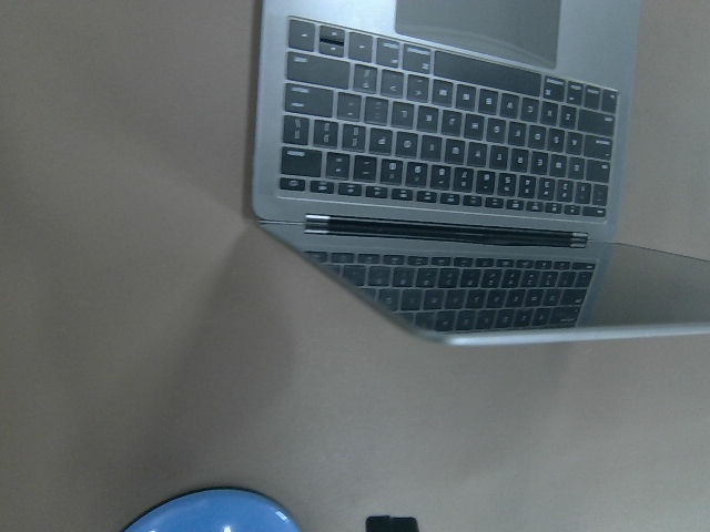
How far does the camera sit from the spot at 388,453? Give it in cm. 37.3 centimeters
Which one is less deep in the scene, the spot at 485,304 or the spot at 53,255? The spot at 485,304
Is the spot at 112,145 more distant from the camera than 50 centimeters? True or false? False
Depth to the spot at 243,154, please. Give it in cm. 31.1 centimeters
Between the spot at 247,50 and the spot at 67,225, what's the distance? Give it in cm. 14.3 centimeters
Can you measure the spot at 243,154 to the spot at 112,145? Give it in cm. 7.1 centimeters
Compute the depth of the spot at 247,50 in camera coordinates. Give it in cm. 30.5 centimeters
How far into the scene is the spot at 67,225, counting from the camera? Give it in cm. 27.8 centimeters
